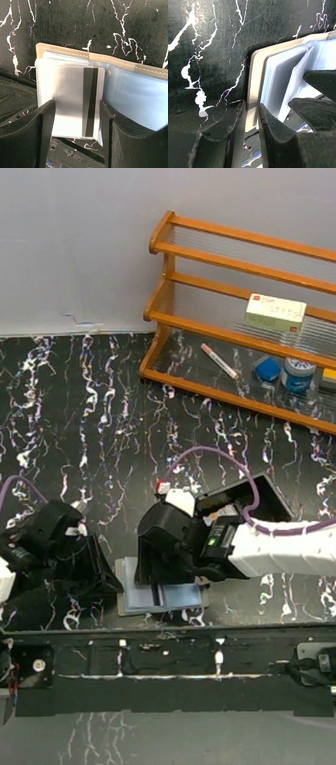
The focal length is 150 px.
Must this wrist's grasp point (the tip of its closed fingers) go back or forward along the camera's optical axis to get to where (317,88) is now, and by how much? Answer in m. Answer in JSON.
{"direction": "forward", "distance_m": 0.028}

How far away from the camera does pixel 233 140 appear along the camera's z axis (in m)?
0.077

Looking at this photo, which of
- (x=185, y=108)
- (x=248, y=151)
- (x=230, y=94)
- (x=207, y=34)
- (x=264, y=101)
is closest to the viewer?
(x=207, y=34)

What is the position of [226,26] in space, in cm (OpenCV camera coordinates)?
(-1.6, -3.5, 9.3)

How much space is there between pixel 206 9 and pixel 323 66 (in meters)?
0.153

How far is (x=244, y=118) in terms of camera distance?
0.138m

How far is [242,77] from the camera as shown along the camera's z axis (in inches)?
5.05

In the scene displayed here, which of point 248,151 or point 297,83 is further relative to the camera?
point 248,151

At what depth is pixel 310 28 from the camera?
0.482 ft

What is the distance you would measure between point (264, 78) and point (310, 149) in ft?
0.338

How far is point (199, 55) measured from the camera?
0.094m

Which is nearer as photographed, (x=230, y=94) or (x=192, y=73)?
(x=192, y=73)

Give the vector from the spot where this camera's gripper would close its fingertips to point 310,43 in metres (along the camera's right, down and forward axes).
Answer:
(0.060, -0.060, 0.002)

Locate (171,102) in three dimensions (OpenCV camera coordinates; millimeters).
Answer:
(-53, 12, 100)

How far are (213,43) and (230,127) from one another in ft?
0.170

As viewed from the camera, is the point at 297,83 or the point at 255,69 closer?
the point at 255,69

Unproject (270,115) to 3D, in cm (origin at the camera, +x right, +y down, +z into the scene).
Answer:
(1.3, 2.2, 10.5)

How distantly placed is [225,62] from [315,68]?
116 mm

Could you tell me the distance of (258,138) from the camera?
22.7 centimetres

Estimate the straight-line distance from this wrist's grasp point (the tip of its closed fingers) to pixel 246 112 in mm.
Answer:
13

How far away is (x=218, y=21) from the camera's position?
89 millimetres

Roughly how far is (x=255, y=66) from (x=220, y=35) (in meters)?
0.040

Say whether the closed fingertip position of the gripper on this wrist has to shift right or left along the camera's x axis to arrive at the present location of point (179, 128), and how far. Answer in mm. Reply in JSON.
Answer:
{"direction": "left", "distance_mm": 55}

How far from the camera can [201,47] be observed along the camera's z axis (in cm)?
9.1

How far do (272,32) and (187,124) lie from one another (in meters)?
0.100

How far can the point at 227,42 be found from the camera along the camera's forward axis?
3.95 inches

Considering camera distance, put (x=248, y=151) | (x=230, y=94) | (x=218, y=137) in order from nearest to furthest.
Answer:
(x=218, y=137)
(x=230, y=94)
(x=248, y=151)
